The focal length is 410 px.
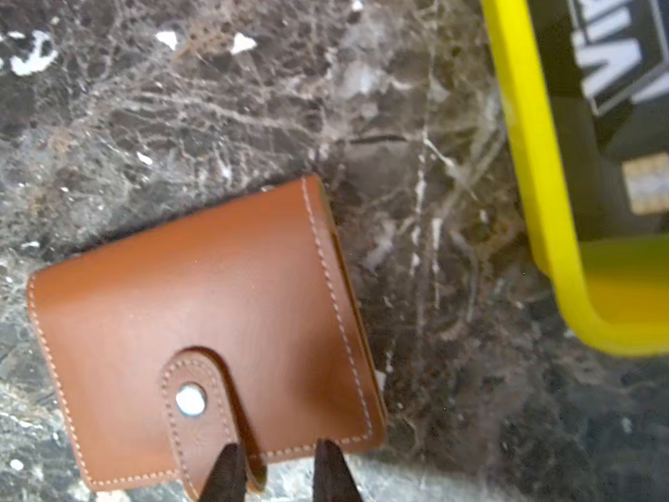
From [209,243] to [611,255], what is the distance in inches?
4.09

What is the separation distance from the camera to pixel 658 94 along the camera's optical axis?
0.095 m

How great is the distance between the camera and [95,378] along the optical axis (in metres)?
0.127

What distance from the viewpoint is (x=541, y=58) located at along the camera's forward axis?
111 millimetres

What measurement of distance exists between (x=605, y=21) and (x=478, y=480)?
0.119 meters

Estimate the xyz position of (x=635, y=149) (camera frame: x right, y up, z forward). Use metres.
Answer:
(0.065, 0.021, 0.100)

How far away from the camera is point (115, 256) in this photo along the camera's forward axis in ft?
0.407

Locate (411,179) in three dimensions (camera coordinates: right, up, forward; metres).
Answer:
(0.023, 0.021, 0.130)

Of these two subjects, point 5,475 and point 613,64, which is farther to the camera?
point 5,475

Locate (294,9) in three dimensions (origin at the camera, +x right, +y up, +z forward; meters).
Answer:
(-0.014, 0.074, 0.130)

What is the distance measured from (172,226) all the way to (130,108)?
0.049 meters

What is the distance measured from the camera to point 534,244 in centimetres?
12.3

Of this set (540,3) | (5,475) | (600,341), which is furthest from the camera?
(5,475)

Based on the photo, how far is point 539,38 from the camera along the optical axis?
0.110 m

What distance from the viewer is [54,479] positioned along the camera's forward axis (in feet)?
0.489

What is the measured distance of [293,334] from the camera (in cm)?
12.0

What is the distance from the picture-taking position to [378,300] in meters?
0.134

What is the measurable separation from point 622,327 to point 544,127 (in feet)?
0.126

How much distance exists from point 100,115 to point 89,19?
0.034 m

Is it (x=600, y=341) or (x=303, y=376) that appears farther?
(x=303, y=376)

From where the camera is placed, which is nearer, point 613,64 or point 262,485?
point 613,64

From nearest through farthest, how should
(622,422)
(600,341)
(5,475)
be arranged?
(600,341) → (622,422) → (5,475)

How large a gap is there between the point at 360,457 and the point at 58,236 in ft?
0.430
